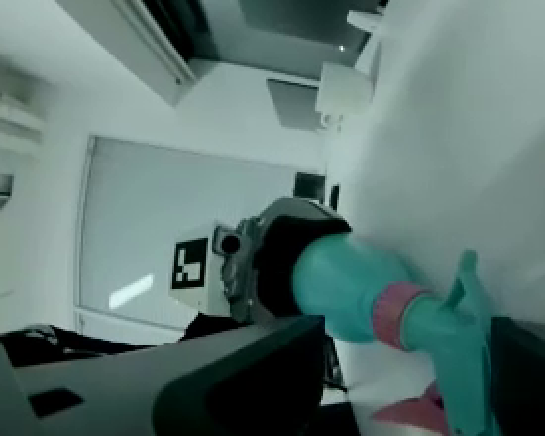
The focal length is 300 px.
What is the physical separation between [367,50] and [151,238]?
6.108ft

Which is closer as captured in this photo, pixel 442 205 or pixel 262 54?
pixel 442 205

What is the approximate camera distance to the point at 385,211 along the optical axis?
0.960 feet

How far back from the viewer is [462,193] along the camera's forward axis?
137mm

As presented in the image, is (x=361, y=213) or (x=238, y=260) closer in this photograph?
(x=238, y=260)

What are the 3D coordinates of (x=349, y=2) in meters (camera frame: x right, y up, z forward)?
(0.095, 0.340, 0.400)

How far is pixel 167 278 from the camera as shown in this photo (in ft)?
6.78

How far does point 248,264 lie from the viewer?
0.31 m

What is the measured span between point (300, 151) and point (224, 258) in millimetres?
1720

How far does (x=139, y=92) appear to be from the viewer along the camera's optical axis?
1976 mm

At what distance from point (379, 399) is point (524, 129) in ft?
0.88

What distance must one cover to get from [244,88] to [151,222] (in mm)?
1034

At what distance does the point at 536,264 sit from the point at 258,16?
23.55 inches

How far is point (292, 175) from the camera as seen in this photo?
197.5 centimetres

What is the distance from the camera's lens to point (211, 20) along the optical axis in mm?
1568

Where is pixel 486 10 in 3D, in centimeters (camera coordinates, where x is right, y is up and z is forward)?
(10.9, 11.8, 11.3)

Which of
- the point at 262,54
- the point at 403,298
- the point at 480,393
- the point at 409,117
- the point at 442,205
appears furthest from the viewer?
the point at 262,54

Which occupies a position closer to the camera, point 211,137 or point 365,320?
point 365,320

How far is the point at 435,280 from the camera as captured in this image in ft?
0.55

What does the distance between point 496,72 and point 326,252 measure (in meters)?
0.17

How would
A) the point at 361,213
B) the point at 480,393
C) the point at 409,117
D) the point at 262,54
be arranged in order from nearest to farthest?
1. the point at 480,393
2. the point at 409,117
3. the point at 361,213
4. the point at 262,54

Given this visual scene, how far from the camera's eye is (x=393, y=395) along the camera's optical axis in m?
0.22

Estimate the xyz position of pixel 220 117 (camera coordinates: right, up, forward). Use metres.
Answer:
(-0.354, 0.626, 1.983)
